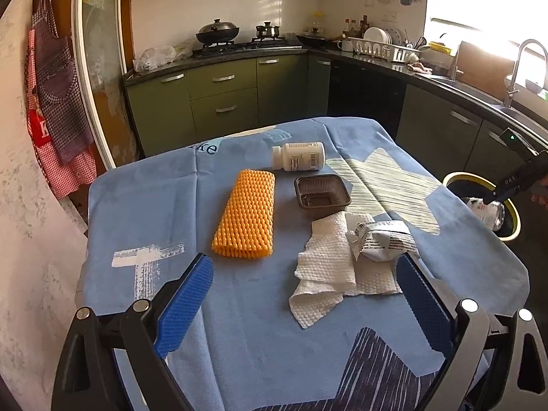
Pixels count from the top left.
Q1. I need the width of the white pill bottle.
A1. About 4.4 centimetres, judging by the image.

Q2. closer one? the towel at 327,271 / the white pill bottle
A2. It looks like the towel is nearer.

Q3. Tell me the actual length of the white pill bottle.
A3. close to 8.3 centimetres

